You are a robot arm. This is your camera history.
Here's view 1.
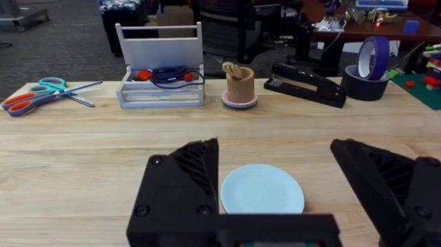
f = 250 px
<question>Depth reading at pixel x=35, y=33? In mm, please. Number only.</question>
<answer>4071</answer>
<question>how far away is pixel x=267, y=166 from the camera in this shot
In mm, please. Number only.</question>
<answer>393</answer>
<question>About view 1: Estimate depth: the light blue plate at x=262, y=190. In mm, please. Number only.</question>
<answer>362</answer>
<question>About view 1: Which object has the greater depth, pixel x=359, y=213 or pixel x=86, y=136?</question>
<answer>pixel x=86, y=136</answer>
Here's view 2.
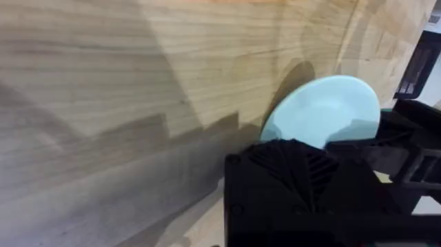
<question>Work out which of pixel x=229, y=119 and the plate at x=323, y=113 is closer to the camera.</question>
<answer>pixel x=229, y=119</answer>
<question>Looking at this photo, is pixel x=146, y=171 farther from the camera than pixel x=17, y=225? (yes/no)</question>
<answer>yes</answer>
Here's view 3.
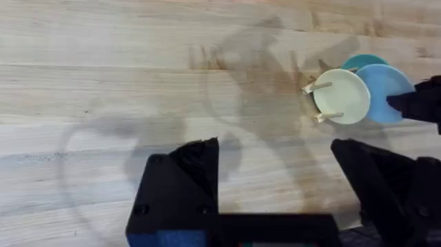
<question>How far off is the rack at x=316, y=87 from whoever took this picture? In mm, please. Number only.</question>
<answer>514</answer>
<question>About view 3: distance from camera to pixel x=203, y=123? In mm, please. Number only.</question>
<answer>474</answer>
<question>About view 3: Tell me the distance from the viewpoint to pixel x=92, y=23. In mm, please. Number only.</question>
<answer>419</answer>
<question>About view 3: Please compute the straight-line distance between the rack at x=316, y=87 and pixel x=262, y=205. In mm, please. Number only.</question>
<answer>266</answer>
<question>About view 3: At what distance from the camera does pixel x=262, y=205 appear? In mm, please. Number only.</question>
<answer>507</answer>
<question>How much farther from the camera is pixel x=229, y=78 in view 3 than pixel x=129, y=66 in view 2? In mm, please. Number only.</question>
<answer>400</answer>
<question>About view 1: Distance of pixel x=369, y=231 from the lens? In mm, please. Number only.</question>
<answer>313</answer>
